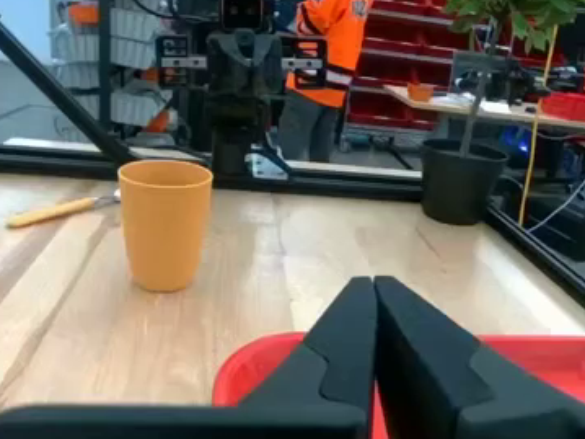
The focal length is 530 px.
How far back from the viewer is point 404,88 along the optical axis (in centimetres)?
267.8

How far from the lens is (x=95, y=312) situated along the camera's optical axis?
0.420 m

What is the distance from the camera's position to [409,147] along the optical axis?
4.310 metres

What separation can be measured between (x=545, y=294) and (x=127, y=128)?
271.8cm

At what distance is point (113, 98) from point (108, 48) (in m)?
0.286

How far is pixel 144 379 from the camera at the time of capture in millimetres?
352

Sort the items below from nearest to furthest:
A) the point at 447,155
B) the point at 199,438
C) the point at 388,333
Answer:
the point at 199,438 < the point at 388,333 < the point at 447,155

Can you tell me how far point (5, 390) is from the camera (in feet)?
1.082

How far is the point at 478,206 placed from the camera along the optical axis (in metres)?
0.677

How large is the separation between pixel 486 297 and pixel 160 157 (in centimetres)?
48.6

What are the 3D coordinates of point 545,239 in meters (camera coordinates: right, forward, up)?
(1.392, 2.818, -0.107)

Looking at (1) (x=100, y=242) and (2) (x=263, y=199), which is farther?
(2) (x=263, y=199)

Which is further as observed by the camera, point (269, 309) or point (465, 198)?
point (465, 198)

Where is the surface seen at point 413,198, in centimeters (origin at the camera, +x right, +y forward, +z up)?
(17.6, 75.7, 3.1)

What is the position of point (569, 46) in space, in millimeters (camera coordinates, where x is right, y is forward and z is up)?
(1612, 2933, 1005)

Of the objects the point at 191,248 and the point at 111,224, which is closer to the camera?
the point at 191,248

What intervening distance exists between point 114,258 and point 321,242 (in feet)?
0.721

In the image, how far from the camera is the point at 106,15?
2.564 metres

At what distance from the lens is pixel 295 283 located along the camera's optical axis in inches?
19.61

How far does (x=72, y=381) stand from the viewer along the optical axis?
0.344 m

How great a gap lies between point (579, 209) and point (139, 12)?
255.6 cm

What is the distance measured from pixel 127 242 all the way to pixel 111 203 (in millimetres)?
201

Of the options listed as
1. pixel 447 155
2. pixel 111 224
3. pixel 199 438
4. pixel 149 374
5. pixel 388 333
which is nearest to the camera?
pixel 199 438
